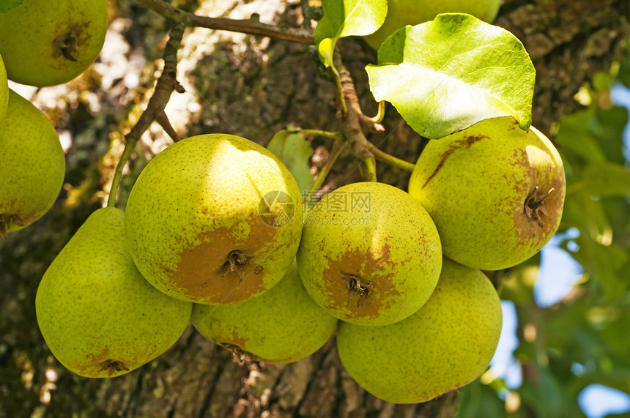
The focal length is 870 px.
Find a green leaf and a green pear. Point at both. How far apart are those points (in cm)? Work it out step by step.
Green leaf: pixel (453, 75), depth ≈ 36.0 cm
Green pear: pixel (214, 220), depth ≈ 33.0 cm
Difference across the image ≈ 11.3 cm
Depth difference = 36.0 - 33.0 = 3.0 cm
Total distance = √(difference across the image² + depth difference²) = √(11.3² + 3.0²) = 11.7 cm
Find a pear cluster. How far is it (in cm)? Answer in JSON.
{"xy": [307, 260], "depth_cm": 36.2}
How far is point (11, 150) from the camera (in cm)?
37.2
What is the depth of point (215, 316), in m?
0.388
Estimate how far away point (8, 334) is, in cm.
48.5
